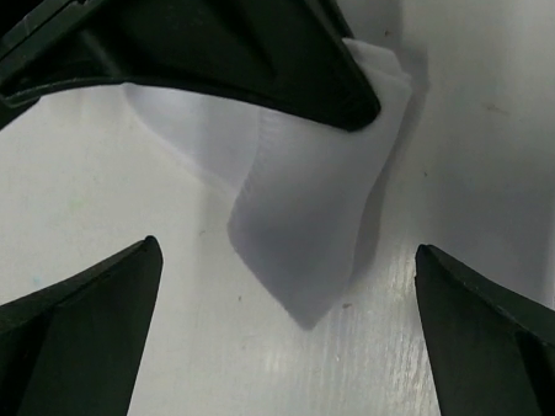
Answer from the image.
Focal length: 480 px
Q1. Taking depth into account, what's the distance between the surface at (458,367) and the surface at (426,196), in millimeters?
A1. Around 82 millimeters.

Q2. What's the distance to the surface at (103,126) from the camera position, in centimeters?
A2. Approximately 25.3 centimeters.

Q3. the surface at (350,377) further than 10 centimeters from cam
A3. yes

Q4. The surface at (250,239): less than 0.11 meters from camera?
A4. no

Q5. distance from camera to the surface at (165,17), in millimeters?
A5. I'd estimate 145 millimeters.

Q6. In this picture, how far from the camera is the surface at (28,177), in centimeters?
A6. 28.4 centimeters, roughly.

